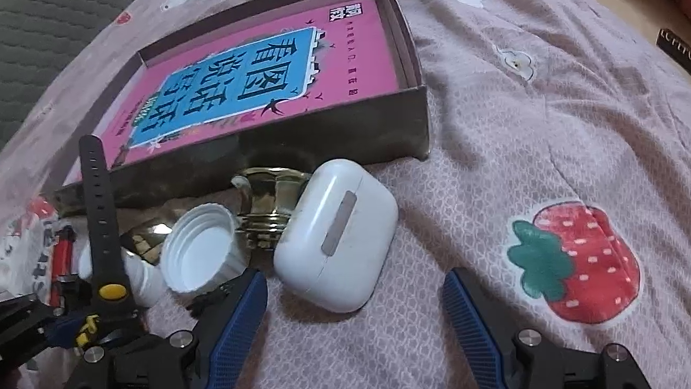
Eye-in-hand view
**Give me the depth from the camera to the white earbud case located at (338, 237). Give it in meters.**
Roughly 0.113 m

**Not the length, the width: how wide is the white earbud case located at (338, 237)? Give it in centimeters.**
Roughly 3.9 cm

